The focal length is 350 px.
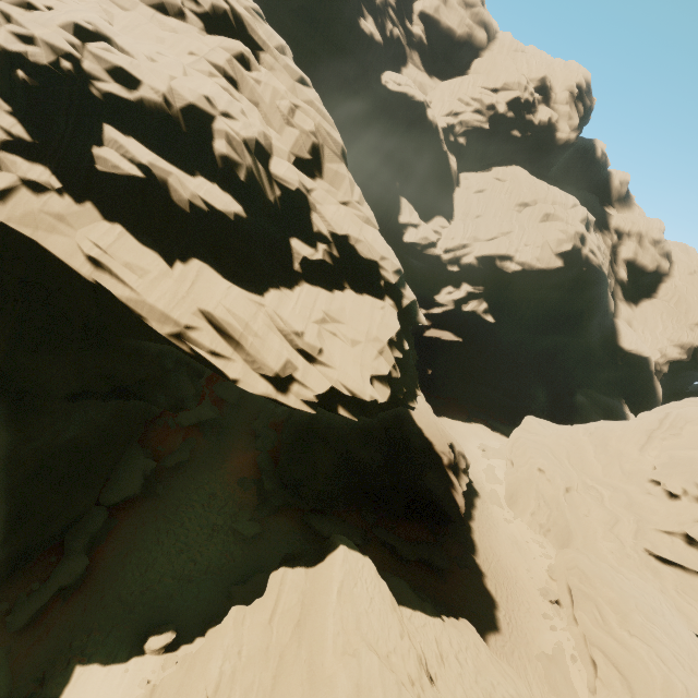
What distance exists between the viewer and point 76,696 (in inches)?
507

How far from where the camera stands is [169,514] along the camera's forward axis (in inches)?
850

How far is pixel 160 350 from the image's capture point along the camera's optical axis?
1780 centimetres

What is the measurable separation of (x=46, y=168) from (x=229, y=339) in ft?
30.7

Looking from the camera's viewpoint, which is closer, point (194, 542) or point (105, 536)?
point (105, 536)

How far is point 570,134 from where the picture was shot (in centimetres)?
6806

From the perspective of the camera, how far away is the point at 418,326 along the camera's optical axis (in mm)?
59375

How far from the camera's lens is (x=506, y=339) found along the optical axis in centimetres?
6356

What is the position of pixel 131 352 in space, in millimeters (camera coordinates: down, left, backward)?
(183, 10433, -16734)

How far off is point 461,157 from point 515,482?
182 feet

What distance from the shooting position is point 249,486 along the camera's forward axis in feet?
85.3

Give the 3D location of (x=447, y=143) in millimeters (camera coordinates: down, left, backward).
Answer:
(-37000, -17764, -62812)

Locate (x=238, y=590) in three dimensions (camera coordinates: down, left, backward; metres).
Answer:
(12.92, 5.92, -18.67)

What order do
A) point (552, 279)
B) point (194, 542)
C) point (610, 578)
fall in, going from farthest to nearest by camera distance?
point (552, 279) → point (610, 578) → point (194, 542)

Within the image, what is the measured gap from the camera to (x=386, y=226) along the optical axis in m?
58.4

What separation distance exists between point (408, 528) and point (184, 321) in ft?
80.4

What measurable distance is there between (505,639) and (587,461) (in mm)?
20955

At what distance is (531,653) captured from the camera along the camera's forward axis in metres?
24.3

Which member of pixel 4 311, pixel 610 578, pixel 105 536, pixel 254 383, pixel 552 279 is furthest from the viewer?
pixel 552 279

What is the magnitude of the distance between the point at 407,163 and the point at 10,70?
194 feet

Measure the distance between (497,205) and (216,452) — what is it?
2318 inches

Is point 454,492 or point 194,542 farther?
point 454,492

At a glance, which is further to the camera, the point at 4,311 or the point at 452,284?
the point at 452,284
